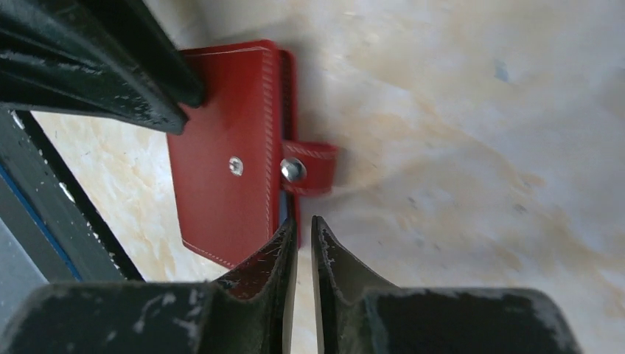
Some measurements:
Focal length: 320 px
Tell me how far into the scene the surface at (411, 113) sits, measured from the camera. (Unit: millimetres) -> Estimated at 129mm.
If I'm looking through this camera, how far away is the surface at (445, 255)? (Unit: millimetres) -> 144mm or so.
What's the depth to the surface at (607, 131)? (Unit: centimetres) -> Looks like 10.6cm.
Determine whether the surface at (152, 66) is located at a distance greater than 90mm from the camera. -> yes
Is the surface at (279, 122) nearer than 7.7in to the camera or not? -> yes
